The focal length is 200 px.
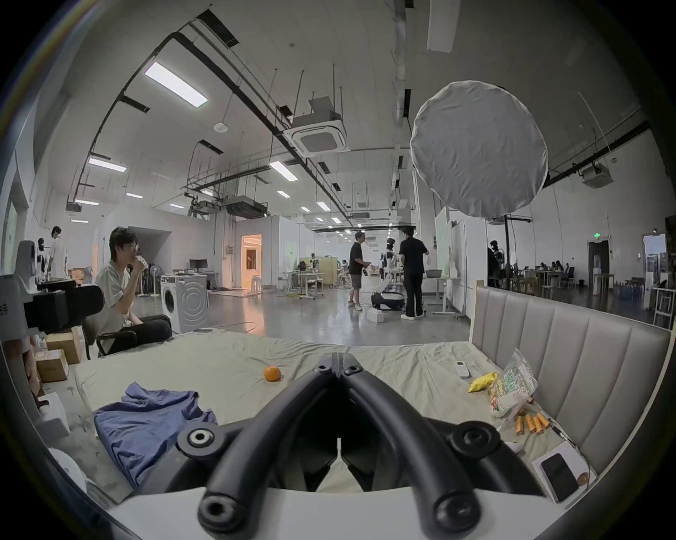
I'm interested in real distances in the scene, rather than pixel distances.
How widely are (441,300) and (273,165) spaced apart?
17.835ft

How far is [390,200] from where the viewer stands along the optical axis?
26.087 ft

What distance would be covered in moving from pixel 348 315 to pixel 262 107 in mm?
5339

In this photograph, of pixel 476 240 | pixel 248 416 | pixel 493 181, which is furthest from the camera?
pixel 476 240

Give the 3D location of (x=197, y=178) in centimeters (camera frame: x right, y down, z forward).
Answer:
(-608.0, -397.0, 663.4)

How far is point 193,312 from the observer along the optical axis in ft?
7.893

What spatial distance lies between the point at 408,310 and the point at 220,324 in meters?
3.409

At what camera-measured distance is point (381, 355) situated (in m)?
0.994

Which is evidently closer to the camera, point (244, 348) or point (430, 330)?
point (244, 348)

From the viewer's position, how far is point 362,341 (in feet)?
8.152

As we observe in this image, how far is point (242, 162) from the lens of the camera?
21.178 feet

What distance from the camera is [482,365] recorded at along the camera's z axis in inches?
28.10

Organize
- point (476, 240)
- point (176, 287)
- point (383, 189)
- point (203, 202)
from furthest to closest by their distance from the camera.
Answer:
point (383, 189), point (203, 202), point (476, 240), point (176, 287)

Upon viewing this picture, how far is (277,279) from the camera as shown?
7346 mm

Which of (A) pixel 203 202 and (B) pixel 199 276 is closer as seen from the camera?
(B) pixel 199 276

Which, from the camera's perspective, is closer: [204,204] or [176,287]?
[176,287]

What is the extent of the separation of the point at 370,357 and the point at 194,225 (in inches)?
333.37

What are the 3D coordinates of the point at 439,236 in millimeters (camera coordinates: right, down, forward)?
(2337, -779, 4221)

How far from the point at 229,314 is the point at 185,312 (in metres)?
1.559

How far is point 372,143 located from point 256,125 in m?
3.842

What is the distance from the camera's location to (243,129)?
185.75 inches

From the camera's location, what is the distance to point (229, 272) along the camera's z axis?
753.8cm

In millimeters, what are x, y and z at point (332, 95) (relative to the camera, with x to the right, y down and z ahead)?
(-138, -4448, 3801)
